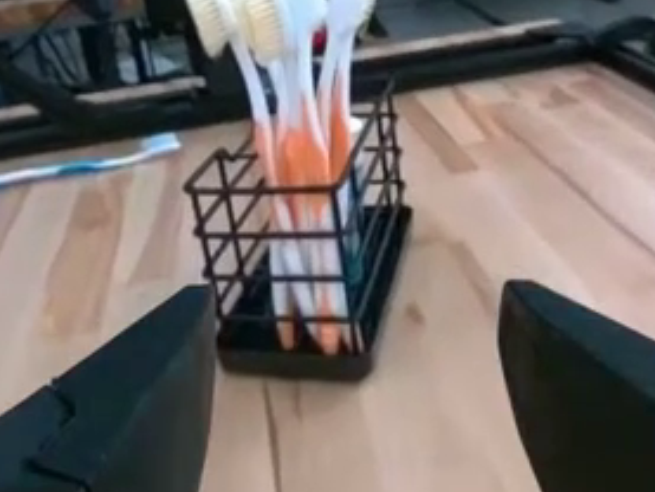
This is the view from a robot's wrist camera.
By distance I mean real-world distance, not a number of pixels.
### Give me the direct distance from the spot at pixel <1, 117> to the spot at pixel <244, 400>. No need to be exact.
about 22 inches

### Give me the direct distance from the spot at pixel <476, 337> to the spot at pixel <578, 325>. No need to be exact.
about 12 inches

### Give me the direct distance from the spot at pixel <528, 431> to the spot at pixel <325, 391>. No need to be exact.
about 11 inches

